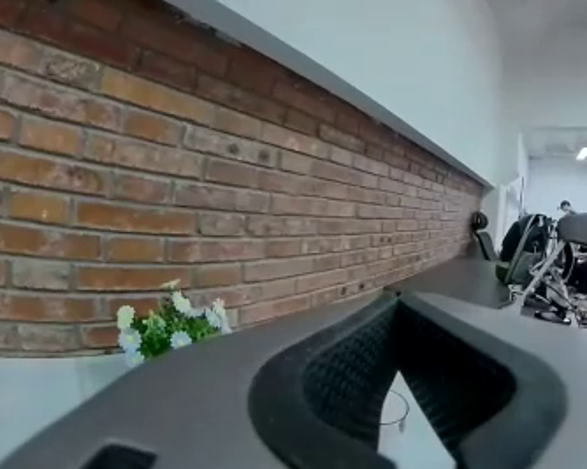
Give me the depth of the point at (x=227, y=202). Measure in mm.

633 millimeters

Give me the depth of the point at (x=443, y=288). Measure in mm.

1118 millimeters

Give me the depth of the point at (x=369, y=111). Measure in mm.

767 millimeters

Give me the depth of the point at (x=429, y=225). Measure in mm.

1367 millimeters

Give me the depth of the point at (x=169, y=216). Measure in mm.

562 millimeters

